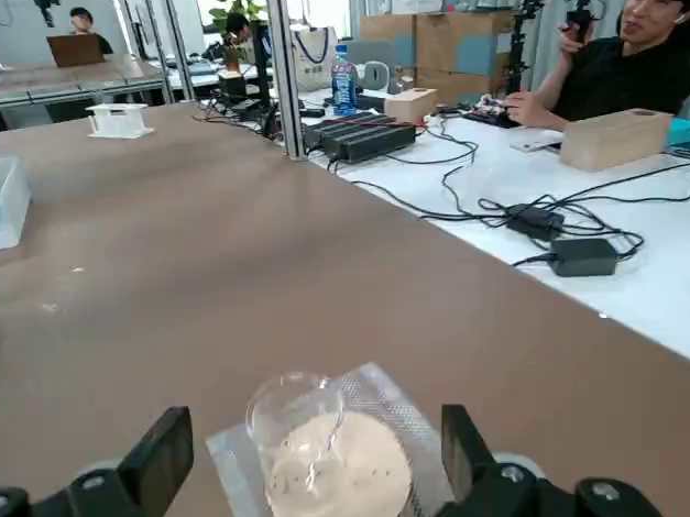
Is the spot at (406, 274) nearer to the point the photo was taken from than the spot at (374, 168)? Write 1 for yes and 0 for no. 1
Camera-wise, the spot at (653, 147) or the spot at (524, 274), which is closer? The spot at (524, 274)
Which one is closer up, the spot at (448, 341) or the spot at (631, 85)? The spot at (448, 341)
